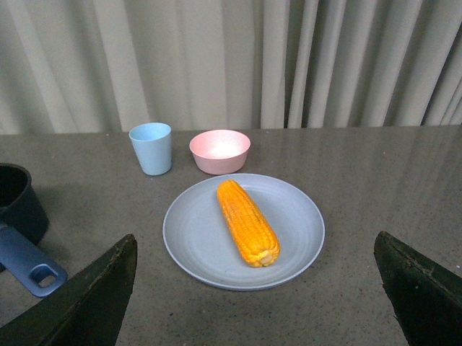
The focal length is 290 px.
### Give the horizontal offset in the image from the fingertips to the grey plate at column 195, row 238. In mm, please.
left 59 mm

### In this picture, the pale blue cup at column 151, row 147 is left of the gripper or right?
left

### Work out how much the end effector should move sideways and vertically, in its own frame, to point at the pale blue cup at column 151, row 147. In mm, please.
left 150 mm, down 140 mm

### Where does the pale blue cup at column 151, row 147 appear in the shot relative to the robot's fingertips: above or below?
above

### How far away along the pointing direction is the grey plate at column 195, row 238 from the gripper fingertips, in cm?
23 cm

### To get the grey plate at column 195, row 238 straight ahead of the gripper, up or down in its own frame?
down

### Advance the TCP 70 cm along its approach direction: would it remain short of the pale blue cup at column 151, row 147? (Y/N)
N

